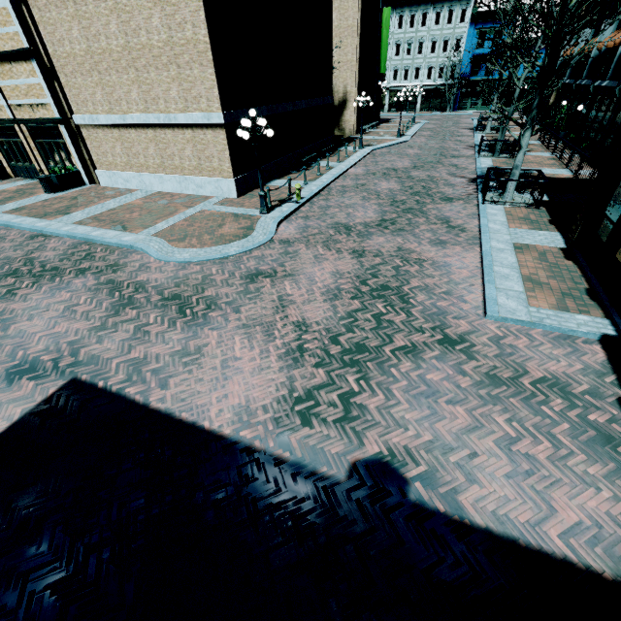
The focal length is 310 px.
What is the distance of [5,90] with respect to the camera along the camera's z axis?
16938 millimetres

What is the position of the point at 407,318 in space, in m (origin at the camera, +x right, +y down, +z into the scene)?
(2.24, 0.19, 7.21)

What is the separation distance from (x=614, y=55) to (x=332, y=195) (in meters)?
21.3

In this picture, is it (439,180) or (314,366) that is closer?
(314,366)

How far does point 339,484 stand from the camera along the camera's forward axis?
430cm

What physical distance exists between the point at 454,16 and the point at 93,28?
162 ft

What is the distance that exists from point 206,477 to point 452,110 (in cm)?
5916

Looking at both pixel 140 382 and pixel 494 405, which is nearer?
pixel 494 405

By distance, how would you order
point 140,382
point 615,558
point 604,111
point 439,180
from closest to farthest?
point 615,558 < point 140,382 < point 439,180 < point 604,111

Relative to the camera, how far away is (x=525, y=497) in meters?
4.08

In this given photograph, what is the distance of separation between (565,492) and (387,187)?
48.3 feet

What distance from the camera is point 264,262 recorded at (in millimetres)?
9781

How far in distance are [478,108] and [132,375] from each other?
58.0 meters

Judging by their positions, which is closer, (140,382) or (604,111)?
(140,382)

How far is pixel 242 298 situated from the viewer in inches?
322

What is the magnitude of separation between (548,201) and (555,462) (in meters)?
12.7

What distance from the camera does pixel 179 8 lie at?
11.5 metres

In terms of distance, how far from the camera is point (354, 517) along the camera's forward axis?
13.0 ft

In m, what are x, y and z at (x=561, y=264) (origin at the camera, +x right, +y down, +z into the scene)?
(7.04, -1.29, 8.72)

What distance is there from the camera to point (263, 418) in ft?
17.0

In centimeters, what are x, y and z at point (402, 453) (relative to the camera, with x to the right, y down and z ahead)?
(136, 213, 462)

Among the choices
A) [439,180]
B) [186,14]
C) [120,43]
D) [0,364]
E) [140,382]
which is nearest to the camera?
[140,382]

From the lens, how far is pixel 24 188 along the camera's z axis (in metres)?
18.4
